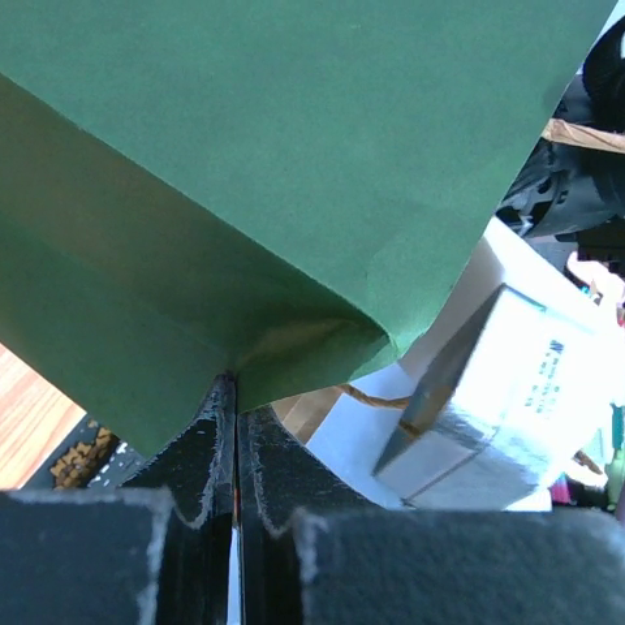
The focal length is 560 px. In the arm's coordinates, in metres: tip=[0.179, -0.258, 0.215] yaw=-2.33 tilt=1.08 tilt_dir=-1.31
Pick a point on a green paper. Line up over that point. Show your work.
Green paper: pixel (188, 182)
Where the gripper would land: (236, 384)
Gap right in the image ≈ -0.038 m
Gap up in the image ≈ 0.043 m
Image right, in the arm's axes = (cos(yaw), sin(yaw)) = (cos(-2.33), sin(-2.33)) = (-0.688, -0.725)
Image up, in the arm's axes = (-sin(yaw), cos(yaw)) = (0.725, -0.688)
Move = gap right × image right + gap up × image up = -0.038 × (-0.688, -0.725) + 0.043 × (0.725, -0.688) = (0.057, -0.002) m
Target = tip + move = (0.179, -0.258) + (0.057, -0.002) = (0.236, -0.260) m
Distance to move = √(0.057² + (-0.002)²) = 0.057 m
Lined up already (within 0.02 m)? 0.057 ≥ 0.02, so no
